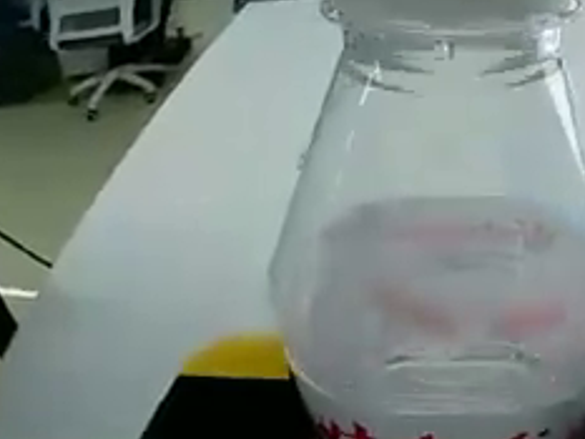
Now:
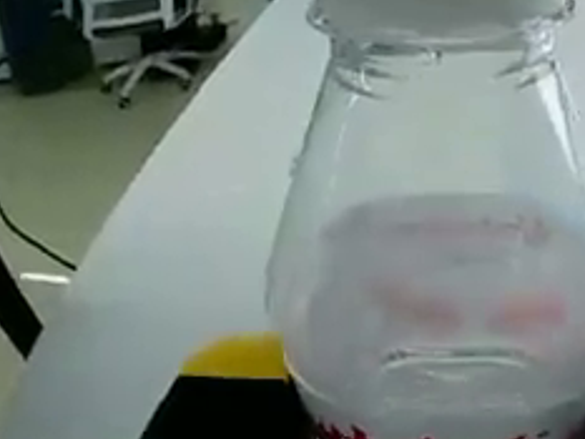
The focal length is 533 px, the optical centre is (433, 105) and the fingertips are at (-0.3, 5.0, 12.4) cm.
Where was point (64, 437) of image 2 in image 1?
[48, 438]
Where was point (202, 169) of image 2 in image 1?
[178, 168]
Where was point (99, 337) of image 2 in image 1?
[86, 335]
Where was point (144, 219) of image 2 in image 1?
[125, 220]
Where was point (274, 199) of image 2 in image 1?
[275, 196]
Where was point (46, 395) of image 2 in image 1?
[28, 394]
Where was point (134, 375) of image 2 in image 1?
[124, 374]
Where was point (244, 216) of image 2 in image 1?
[226, 220]
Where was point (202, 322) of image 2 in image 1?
[189, 322]
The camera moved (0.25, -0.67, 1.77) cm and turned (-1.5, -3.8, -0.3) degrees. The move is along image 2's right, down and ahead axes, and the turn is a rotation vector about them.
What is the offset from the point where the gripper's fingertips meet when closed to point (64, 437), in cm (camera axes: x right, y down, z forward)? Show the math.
Same point in image 1: (48, 438)
Lens distortion: too large to triangulate
Estimated depth ≈ 14.3 cm
Right of the camera ≈ -14.9 cm
Down from the camera ≈ 13.4 cm
Offset = (right, down, depth) − fingertips = (-14.9, 13.4, 14.3) − (-0.3, 5.0, 12.4) = (-14.6, 8.4, 1.9) cm
Would closing now pinch that exact spot? no
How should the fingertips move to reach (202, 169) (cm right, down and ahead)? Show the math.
Same point in image 1: (178, 168)
Lens distortion: too large to triangulate
Estimated depth ≈ 33.7 cm
Right of the camera ≈ -15.8 cm
Down from the camera ≈ 4.4 cm
Offset = (right, down, depth) − fingertips = (-15.8, 4.4, 33.7) − (-0.3, 5.0, 12.4) = (-15.5, -0.6, 21.3) cm
Would closing now pinch that exact spot? no
